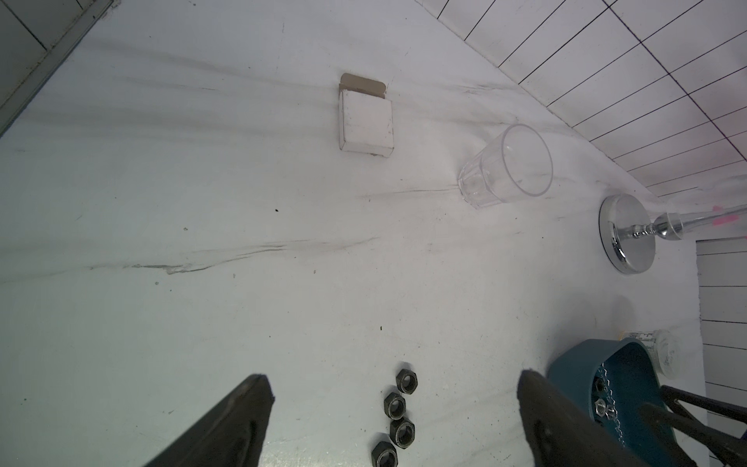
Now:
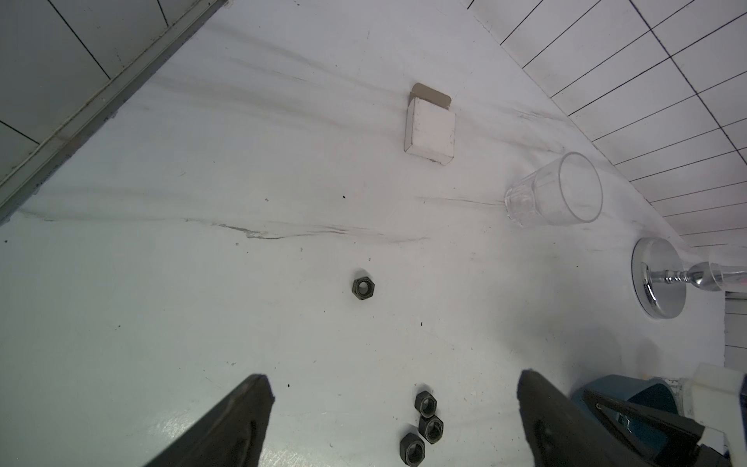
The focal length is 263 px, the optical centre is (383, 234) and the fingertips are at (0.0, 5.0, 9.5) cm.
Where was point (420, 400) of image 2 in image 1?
[388, 403]
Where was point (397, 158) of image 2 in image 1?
[332, 159]
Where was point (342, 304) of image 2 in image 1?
[289, 325]
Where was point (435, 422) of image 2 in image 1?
[407, 425]
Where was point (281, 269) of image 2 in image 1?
[213, 300]
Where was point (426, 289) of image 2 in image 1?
[383, 291]
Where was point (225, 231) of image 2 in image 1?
[140, 272]
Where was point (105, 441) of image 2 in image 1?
out of view
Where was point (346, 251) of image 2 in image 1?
[287, 268]
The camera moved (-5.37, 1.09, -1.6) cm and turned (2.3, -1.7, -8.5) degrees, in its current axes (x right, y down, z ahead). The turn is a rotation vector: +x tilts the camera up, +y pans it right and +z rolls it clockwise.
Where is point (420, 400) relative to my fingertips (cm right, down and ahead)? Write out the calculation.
In image 1: (388, 403)
Lens distortion: small
Corrected for the turn = (388, 403) rotated by (-2.3, 1.7, 8.5) degrees = (370, 418)
Parallax in x = 370 - 420 = -50 px
Pixels from centre = 370 - 383 = -13 px
Depth = (focal length · move right - pixels from centre · move ahead) / parallax = (263 · (-5.37) - (-13) · (-1.6)) / (-50) = (-1412.31 - 20.8) / (-50) = -1433.11 / (-50) = 28.7 cm
Right of the camera ≈ 4.1 cm
Down from the camera ≈ 17.0 cm
Offset = (right, down, depth) - fingertips = (4.1, 17.0, 28.7) - (0.0, 5.0, 9.5) = (4.1, 12.0, 19.2) cm
Between the fingers? no
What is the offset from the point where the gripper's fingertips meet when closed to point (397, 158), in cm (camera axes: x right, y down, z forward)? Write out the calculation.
In image 1: (332, 159)
Lens distortion: small
Corrected for the turn = (332, 159) rotated by (-2.3, 1.7, 8.5) degrees = (351, 165)
Parallax in x = 351 - 397 = -46 px
Pixels from centre = 351 - 383 = -32 px
Depth = (focal length · move right - pixels from centre · move ahead) / parallax = (263 · (-5.37) - (-32) · (-1.6)) / (-46) = (-1412.31 - 51.2) / (-46) = -1463.51 / (-46) = 31.8 cm
Right of the camera ≈ 1.7 cm
Down from the camera ≈ -8.5 cm
Offset = (right, down, depth) - fingertips = (1.7, -8.5, 31.8) - (0.0, 5.0, 9.5) = (1.7, -13.5, 22.3) cm
Between the fingers? no
